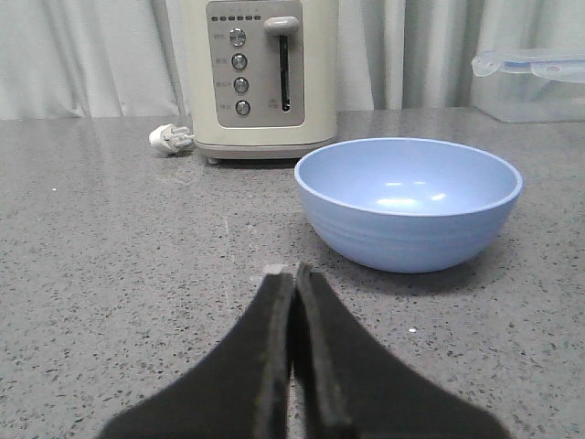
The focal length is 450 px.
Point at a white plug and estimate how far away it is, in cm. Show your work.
Pixel: (169, 139)
Opposite edges: (168, 125), (174, 153)
Size in pixels = √((174 - 168)² + (153 - 125)²) = 29 px
True size ≈ 3.2 cm
Distance = focal length · true size / size in pixels = 450 · 3.2 / 29 = 49.7 cm
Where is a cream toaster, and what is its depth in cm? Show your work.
Pixel: (260, 77)
Opposite edges: (189, 81), (335, 81)
Size in pixels = 335 - 189 = 146 px
True size ≈ 13.8 cm
Distance = focal length · true size / size in pixels = 450 · 13.8 / 146 = 42.5 cm
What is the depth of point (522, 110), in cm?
56.7
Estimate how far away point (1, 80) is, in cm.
66.9
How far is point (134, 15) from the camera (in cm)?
62.9
